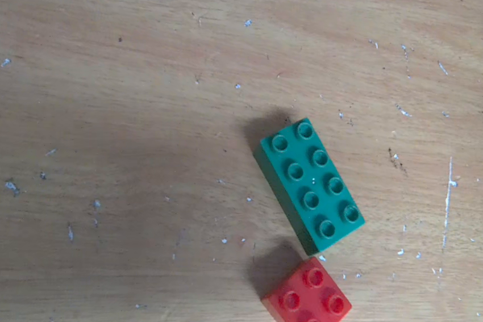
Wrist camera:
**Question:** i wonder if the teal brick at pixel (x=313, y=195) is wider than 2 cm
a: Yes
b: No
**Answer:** a

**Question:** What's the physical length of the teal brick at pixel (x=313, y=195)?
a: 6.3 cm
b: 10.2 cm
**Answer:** a

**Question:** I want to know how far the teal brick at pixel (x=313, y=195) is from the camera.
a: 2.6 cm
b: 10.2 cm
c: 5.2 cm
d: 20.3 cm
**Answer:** d

